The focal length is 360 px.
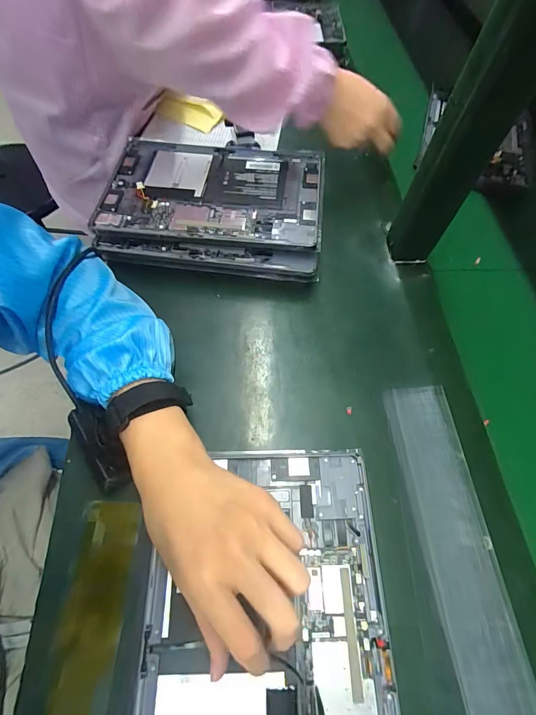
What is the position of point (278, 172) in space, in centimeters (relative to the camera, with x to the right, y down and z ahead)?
(1.3, -23.4, 46.0)

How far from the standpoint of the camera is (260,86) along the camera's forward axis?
400mm

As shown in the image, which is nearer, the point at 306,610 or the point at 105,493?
the point at 306,610

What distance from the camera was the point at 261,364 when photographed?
1.234 ft

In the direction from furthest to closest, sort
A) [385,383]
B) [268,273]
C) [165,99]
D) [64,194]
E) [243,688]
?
[64,194] > [165,99] > [268,273] > [385,383] > [243,688]

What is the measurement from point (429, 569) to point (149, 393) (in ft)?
0.87

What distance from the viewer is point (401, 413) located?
13.74 inches

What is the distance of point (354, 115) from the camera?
44.5 cm

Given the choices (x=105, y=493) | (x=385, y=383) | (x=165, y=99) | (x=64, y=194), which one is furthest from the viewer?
(x=64, y=194)

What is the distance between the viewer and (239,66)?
1.261 ft

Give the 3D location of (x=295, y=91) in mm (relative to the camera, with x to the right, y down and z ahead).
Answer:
(31, -303, 414)

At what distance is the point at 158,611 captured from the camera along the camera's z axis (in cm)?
25.4

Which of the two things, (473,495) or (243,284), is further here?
(243,284)

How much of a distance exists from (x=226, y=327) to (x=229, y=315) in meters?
0.02

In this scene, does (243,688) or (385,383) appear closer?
(243,688)

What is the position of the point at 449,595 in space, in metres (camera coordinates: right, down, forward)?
(0.142, 0.186, 0.284)

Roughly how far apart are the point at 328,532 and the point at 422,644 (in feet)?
0.36

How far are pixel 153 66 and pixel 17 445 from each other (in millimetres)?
476

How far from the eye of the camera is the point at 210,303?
1.347 feet

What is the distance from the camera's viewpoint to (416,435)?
339 mm

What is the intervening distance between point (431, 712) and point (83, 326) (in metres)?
0.40

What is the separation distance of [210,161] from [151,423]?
0.36 meters

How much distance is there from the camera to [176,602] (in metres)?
0.26
